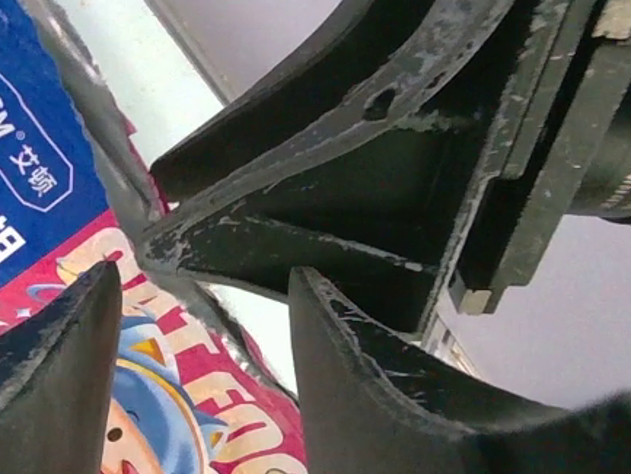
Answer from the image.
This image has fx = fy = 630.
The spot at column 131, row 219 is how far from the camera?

7.3 inches, roughly.

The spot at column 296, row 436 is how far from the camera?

9.4 inches, roughly.

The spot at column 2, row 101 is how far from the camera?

7.8 inches, roughly.

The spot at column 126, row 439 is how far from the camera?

9.6 inches, roughly.

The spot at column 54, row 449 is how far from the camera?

3.4 inches, roughly.

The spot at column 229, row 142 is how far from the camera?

7.7 inches, roughly.

